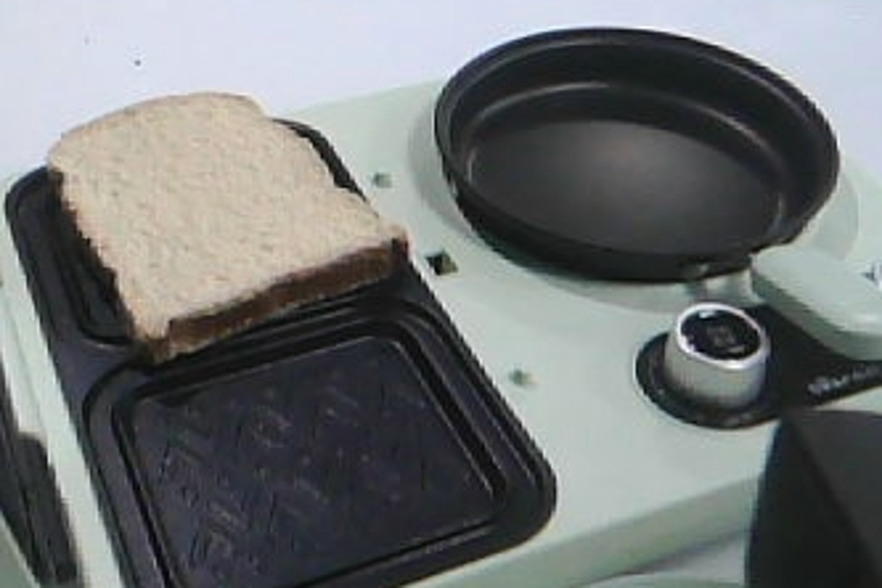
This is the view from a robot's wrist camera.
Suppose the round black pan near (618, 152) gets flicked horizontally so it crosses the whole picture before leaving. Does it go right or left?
Left.
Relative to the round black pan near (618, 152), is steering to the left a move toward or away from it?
Away from.
